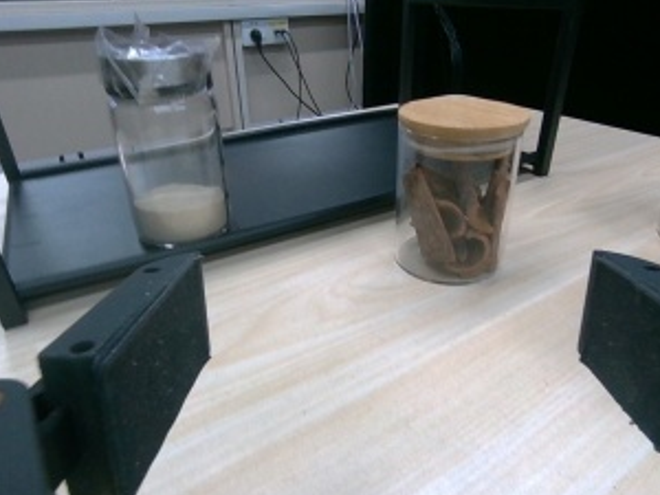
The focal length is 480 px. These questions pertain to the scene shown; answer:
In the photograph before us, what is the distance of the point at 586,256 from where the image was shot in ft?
0.923

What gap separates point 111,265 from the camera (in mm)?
261

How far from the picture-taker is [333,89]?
1917 millimetres

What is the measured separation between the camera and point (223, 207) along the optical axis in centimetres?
29.5

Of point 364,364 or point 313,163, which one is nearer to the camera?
point 364,364

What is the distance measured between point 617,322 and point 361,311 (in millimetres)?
162

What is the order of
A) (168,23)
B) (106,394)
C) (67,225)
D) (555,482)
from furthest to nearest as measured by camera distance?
(168,23) > (67,225) > (555,482) > (106,394)

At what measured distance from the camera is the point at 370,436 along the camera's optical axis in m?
0.175

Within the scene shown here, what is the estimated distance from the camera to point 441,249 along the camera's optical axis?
253 mm

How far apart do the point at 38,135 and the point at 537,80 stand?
145.2 cm

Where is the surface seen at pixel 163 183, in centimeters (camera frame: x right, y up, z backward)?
(-9.0, 3.5, -26.6)

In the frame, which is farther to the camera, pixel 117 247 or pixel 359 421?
pixel 117 247

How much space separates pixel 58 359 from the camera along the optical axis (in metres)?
0.064

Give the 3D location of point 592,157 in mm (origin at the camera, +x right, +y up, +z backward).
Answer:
(251, 86, -441)

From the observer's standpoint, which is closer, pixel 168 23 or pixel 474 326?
pixel 474 326

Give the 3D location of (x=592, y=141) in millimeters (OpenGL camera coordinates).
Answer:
(275, 111, -482)

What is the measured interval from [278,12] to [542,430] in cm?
173.6

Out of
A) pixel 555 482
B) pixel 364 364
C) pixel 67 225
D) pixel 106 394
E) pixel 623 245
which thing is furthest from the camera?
pixel 67 225

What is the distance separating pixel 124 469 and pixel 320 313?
0.174m

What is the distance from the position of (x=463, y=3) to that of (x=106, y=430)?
0.458 metres

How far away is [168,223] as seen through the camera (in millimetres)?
277

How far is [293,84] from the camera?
1822 mm

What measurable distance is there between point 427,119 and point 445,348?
0.110 meters
